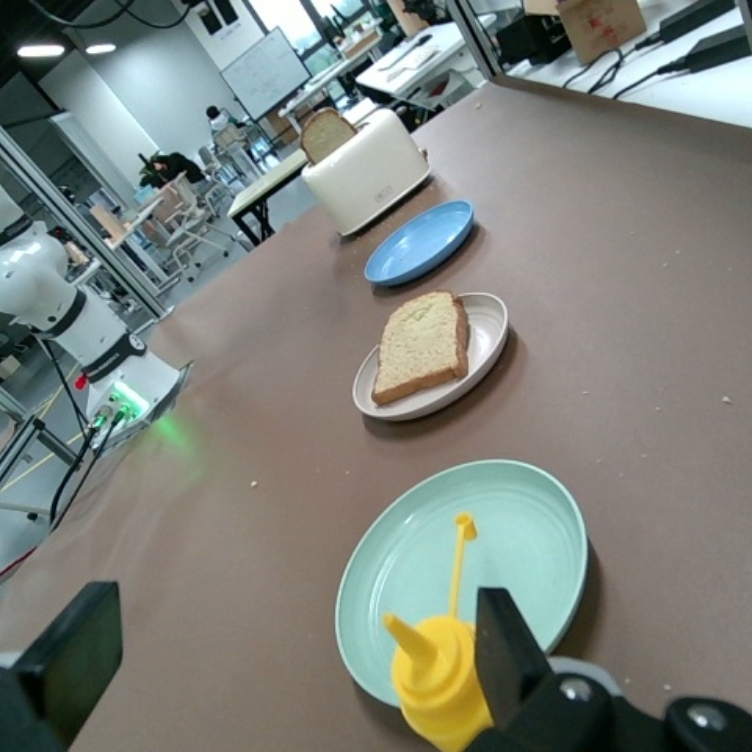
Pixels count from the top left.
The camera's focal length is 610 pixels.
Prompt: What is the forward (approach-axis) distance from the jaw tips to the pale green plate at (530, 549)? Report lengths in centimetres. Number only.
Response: 25.4

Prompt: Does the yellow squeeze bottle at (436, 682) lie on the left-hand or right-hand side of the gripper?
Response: right

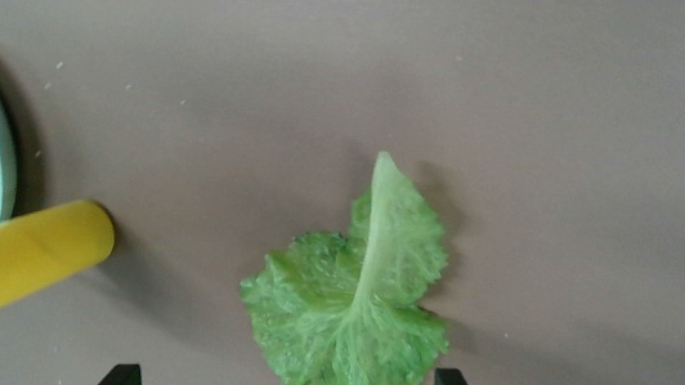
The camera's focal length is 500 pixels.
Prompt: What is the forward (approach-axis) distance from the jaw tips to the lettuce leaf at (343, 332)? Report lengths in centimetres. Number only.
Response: 10.7

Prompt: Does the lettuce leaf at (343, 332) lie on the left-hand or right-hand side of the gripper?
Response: right

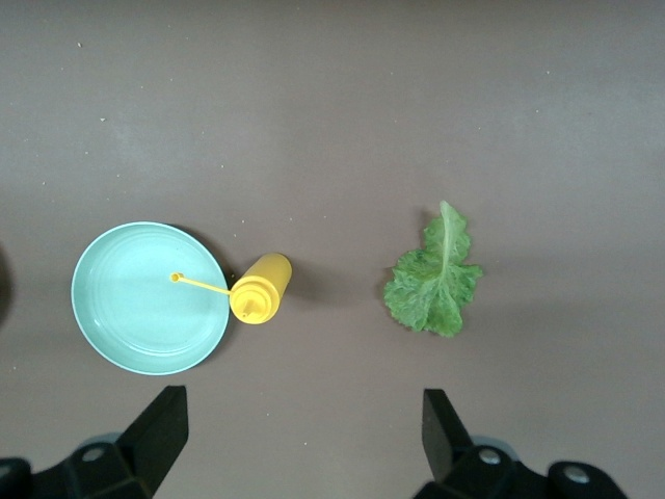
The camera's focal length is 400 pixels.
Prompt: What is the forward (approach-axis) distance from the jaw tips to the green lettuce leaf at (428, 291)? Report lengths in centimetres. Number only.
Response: 33.7

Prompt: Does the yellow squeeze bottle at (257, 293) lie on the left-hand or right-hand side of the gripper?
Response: left

